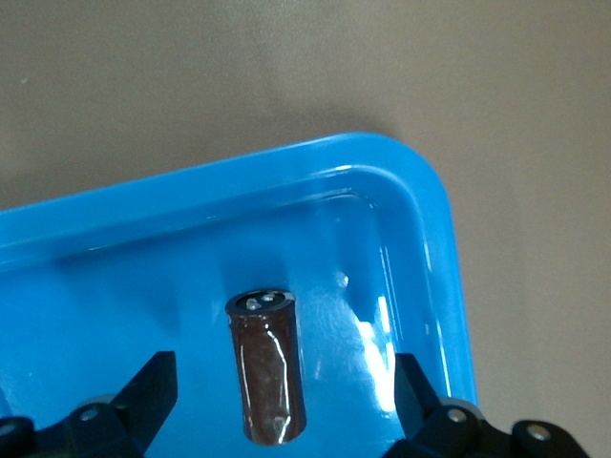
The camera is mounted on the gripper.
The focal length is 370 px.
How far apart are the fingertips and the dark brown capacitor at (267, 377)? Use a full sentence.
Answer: The gap from the gripper tips to the dark brown capacitor at (267, 377) is around 1.5 cm.
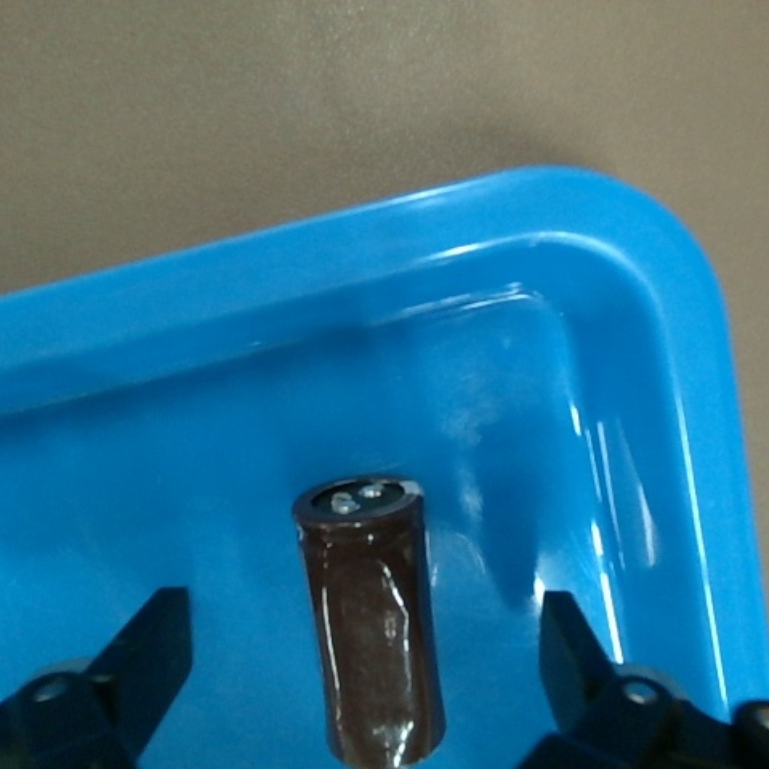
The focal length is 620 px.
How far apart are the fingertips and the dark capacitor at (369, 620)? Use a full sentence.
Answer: The gap from the gripper tips to the dark capacitor at (369, 620) is around 3.4 cm.
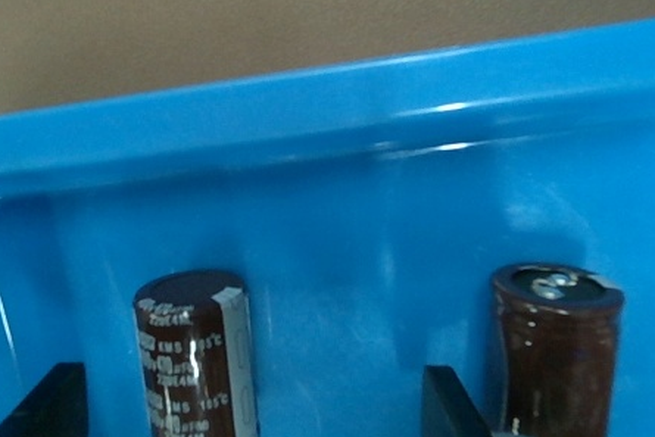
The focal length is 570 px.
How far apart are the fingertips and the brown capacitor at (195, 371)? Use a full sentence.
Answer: The gap from the gripper tips to the brown capacitor at (195, 371) is around 2.9 cm.
